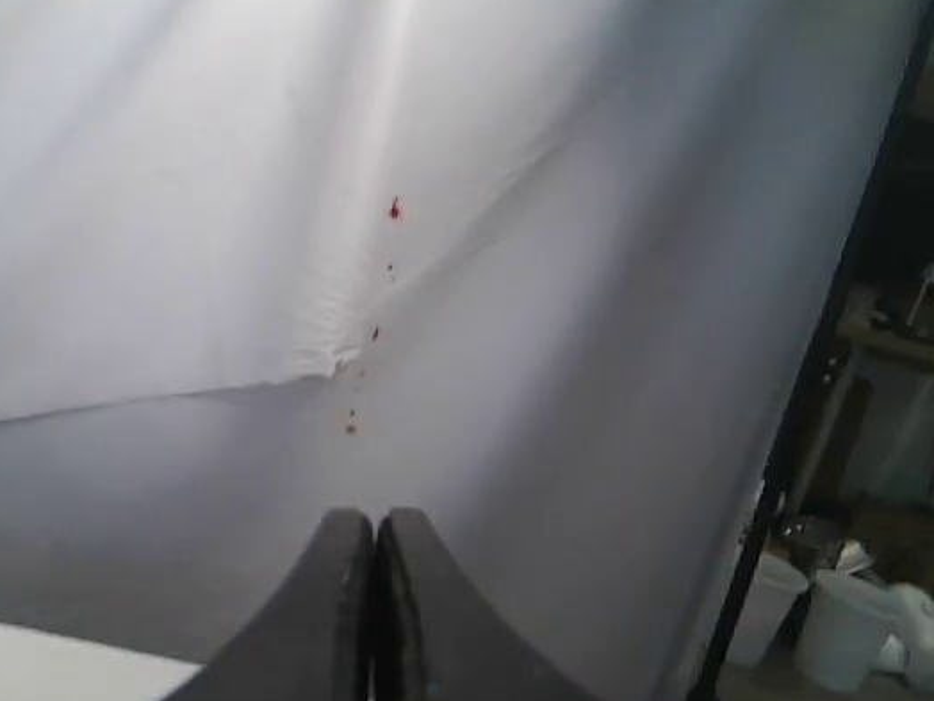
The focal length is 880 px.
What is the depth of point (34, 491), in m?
0.971
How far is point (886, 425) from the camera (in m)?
3.422
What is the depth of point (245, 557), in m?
1.007
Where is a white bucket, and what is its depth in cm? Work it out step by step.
Position in the image: (852, 614)
Edges: (832, 688), (860, 579)
Apparent size = √((860 - 832)² + (688 - 579)²) = 113 px
Physical size ≈ 35.2 cm
Distance from the camera = focal length · physical size / apparent size = 880 · 35.2 / 113 = 274.1 cm
